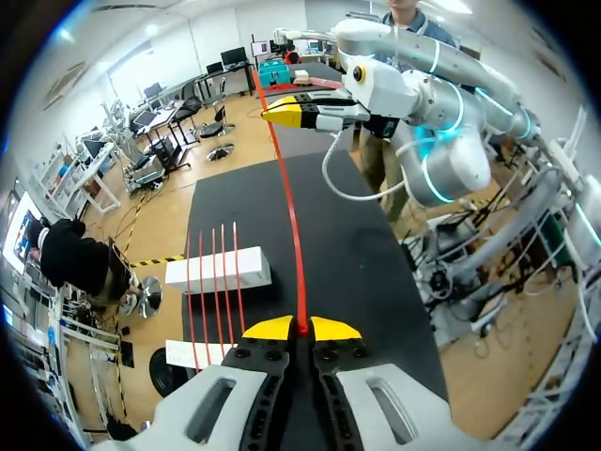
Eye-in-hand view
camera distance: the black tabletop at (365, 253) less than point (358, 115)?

no

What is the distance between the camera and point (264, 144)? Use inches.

89.3

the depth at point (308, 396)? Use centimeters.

35.9

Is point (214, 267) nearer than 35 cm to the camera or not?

no

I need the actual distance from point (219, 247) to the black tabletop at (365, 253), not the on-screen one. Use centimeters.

45.2

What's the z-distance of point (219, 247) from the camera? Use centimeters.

59.4

